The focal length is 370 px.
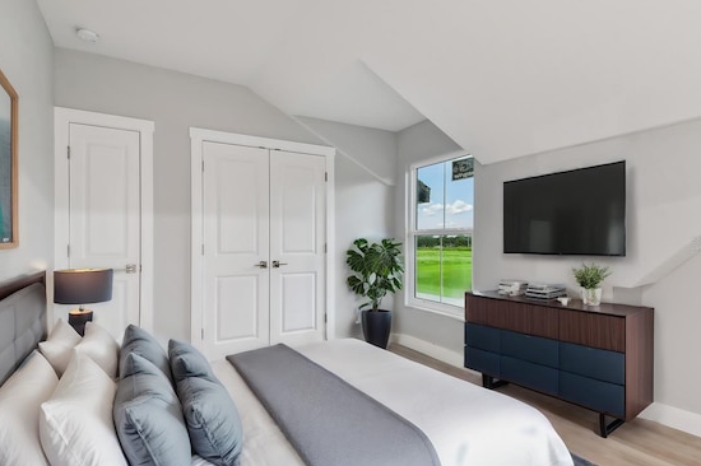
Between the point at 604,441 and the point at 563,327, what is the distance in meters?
0.71

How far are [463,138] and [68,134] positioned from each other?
10.9ft

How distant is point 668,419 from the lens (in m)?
2.58

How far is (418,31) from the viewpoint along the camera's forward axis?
2482 millimetres

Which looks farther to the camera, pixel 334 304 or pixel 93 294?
pixel 334 304

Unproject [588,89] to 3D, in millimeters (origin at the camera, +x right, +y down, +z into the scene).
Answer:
(1510, -913, 2502)

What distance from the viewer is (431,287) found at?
4407mm

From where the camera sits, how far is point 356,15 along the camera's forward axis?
97.6 inches

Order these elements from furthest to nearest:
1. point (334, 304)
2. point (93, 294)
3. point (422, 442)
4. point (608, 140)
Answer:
point (334, 304), point (608, 140), point (93, 294), point (422, 442)

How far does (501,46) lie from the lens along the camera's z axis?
7.95 ft

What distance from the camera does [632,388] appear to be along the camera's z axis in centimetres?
241

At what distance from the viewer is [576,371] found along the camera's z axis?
257 cm

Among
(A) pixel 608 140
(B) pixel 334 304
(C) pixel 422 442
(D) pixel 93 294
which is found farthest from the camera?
(B) pixel 334 304

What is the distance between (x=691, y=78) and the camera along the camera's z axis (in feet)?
7.23

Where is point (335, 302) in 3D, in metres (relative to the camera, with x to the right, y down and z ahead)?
(-0.18, 0.81, 4.33)

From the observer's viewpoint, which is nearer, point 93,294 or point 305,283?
point 93,294

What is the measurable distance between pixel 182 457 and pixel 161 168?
2.83 metres

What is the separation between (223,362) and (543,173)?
287 centimetres

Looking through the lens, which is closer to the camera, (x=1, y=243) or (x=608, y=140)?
(x=1, y=243)

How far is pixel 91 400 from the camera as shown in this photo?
1.08 metres

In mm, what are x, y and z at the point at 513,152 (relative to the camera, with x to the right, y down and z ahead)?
(1391, -694, 3325)

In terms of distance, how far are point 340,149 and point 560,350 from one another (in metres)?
2.95

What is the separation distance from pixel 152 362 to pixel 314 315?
2.65 metres
